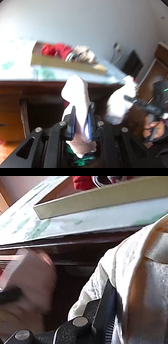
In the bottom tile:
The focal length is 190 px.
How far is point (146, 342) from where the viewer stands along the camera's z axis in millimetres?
89

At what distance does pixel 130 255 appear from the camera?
0.100 metres

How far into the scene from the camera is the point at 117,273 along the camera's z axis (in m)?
0.104

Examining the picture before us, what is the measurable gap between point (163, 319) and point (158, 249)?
0.035 metres

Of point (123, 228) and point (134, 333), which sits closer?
point (134, 333)

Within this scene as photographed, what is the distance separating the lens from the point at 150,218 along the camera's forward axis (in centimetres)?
18.8

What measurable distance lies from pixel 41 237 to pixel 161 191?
0.610 feet

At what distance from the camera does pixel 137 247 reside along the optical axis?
98 millimetres

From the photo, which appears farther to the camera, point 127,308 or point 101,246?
point 101,246

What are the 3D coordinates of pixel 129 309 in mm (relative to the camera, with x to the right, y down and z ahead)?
(22, 25, 93)

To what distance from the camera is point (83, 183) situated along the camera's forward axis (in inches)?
14.49

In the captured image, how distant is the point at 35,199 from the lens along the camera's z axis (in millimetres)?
579

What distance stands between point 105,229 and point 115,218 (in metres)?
0.021

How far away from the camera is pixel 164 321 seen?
8.4 centimetres

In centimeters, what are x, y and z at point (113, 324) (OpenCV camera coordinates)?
(1.3, 3.2, 9.3)

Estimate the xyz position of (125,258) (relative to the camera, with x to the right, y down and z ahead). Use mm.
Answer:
(22, -1, 102)

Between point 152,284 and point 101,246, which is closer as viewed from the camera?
point 152,284

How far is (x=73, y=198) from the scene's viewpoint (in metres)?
0.290

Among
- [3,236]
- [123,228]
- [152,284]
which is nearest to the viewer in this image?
[152,284]

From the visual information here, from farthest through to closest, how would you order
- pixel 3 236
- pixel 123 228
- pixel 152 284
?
pixel 3 236 → pixel 123 228 → pixel 152 284

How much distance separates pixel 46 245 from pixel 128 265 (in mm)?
200
